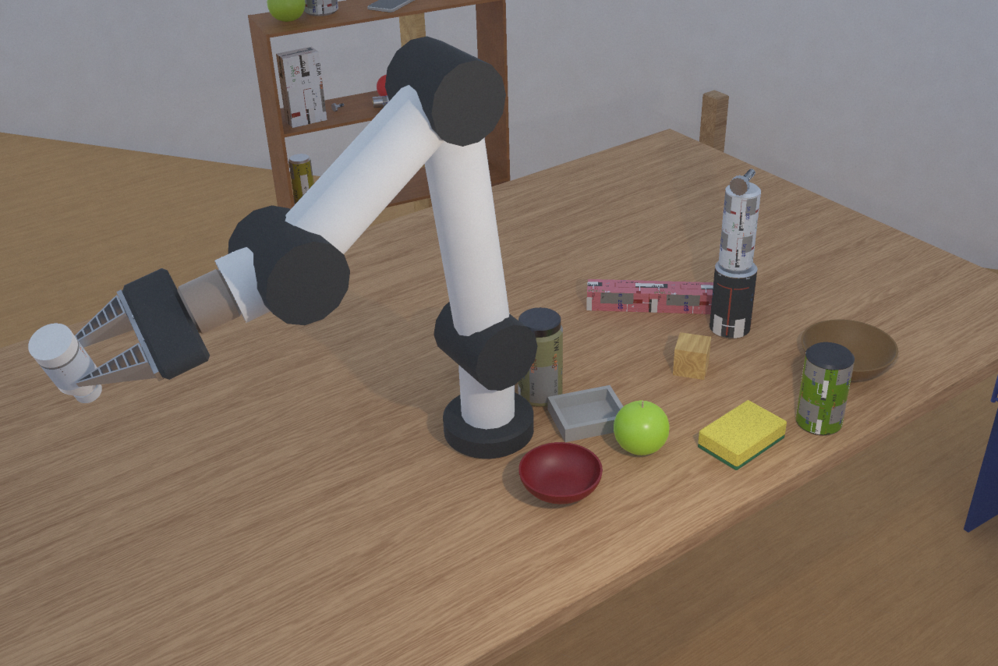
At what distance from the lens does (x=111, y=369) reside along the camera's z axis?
1147 millimetres

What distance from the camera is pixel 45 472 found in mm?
1519

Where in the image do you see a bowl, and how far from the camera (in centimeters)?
(560, 472), 148.1 centimeters

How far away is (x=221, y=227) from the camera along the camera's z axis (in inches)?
161.36

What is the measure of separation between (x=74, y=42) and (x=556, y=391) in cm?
372.5

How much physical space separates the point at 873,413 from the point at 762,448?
0.660 feet

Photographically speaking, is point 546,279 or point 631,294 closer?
point 631,294

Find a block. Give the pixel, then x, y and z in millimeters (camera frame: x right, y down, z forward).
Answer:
(691, 356), at (295, 35, 1642)

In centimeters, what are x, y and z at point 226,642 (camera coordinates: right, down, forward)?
(-31.7, 36.0, 125.2)

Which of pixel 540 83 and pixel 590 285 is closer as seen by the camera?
pixel 590 285

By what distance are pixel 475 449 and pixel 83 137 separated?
3911 mm

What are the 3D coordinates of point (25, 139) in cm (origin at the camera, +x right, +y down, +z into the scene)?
(-215.2, -88.0, 488.5)

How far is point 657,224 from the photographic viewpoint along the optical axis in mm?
2091

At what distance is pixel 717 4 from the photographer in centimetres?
352.9

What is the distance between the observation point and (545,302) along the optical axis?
1.861 m

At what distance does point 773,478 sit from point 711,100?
2.244 metres

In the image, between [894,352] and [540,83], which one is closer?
[894,352]

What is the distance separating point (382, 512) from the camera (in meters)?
1.429

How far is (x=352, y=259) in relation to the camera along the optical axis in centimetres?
201.1
